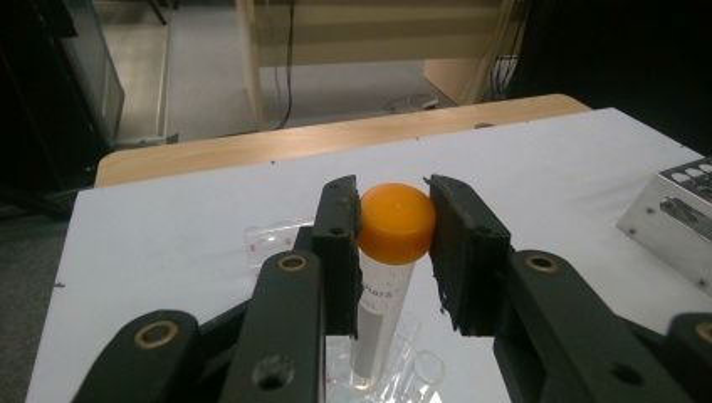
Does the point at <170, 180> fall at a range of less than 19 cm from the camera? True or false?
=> False.
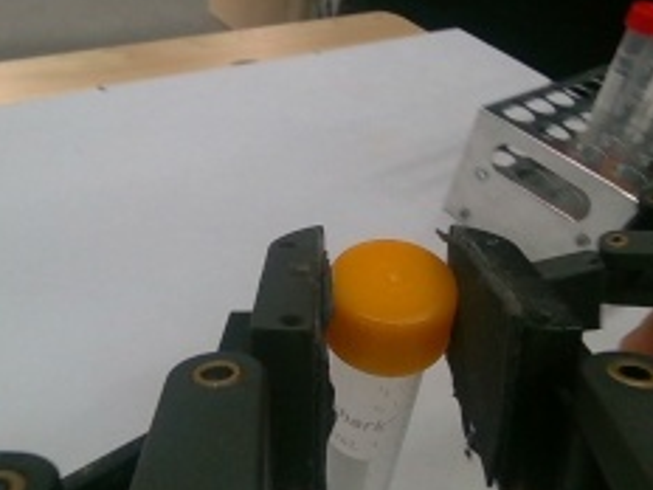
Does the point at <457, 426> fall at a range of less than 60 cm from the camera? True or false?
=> True.
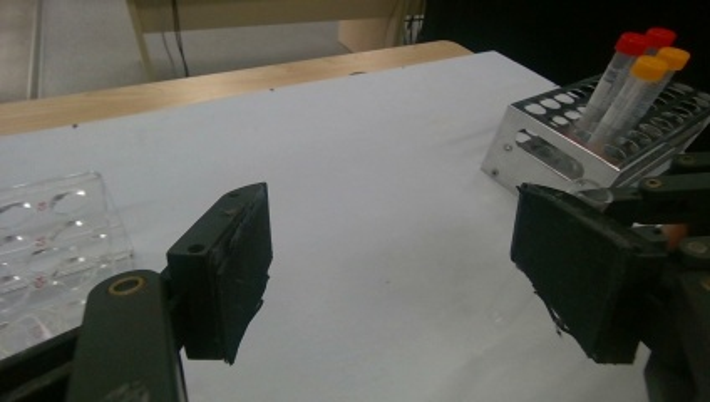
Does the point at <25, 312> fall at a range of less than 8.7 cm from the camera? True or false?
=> False.
